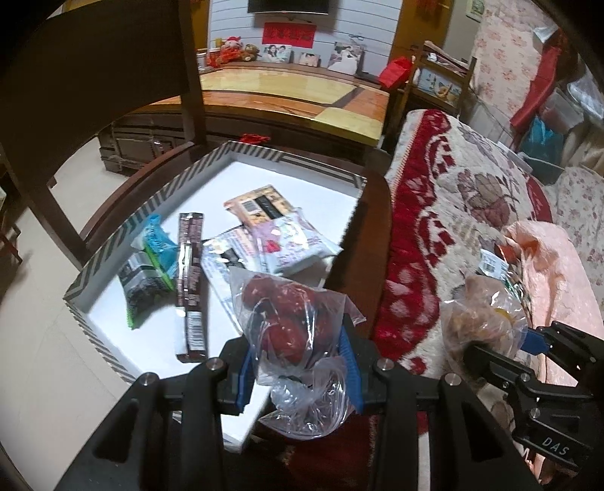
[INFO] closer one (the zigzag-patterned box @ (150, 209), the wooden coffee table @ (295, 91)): The zigzag-patterned box.
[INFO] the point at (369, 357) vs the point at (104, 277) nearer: The point at (369, 357).
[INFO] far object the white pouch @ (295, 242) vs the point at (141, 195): The point at (141, 195).
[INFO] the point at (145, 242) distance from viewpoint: 20 cm.
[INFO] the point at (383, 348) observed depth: 21 cm.
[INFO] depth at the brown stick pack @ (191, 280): 19 cm.
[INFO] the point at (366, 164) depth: 53 cm.
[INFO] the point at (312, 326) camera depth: 10 cm.
